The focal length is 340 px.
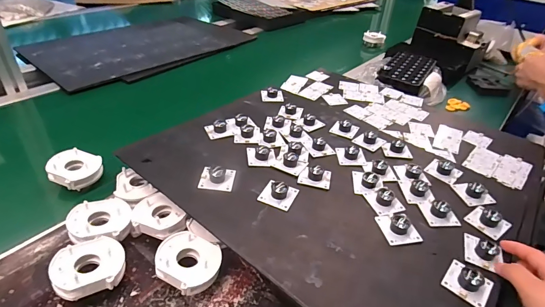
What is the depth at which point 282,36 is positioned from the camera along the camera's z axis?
3.847 ft

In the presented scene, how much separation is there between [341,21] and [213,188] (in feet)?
3.94

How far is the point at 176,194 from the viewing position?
429mm

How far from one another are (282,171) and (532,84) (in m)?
0.68

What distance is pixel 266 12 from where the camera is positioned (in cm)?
125.8

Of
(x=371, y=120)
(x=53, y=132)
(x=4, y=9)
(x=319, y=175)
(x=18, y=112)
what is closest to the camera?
(x=319, y=175)

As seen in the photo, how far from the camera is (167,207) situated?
17.56 inches

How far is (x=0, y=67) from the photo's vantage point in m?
0.70

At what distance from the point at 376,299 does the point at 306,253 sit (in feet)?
0.27

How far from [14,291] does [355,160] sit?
1.509ft

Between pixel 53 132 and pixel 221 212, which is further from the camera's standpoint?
pixel 53 132

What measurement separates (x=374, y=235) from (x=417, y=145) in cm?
25.3

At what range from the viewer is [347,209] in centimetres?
43.4

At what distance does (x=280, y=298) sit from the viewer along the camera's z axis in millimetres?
378

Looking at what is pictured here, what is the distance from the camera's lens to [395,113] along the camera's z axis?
66.9 cm

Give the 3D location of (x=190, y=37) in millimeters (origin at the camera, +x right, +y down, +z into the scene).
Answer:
(-253, -359, 1033)

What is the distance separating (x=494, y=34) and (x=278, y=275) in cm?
112.8

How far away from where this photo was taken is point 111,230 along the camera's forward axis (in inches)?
15.95

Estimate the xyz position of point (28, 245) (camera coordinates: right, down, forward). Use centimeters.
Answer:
(-30.1, 11.3, 41.4)

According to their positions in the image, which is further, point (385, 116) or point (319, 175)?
point (385, 116)

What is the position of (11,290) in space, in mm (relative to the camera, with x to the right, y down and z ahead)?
(-288, 151, 370)

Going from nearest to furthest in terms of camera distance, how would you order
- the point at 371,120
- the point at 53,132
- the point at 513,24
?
the point at 371,120 → the point at 53,132 → the point at 513,24

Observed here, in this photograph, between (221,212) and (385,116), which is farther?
(385,116)
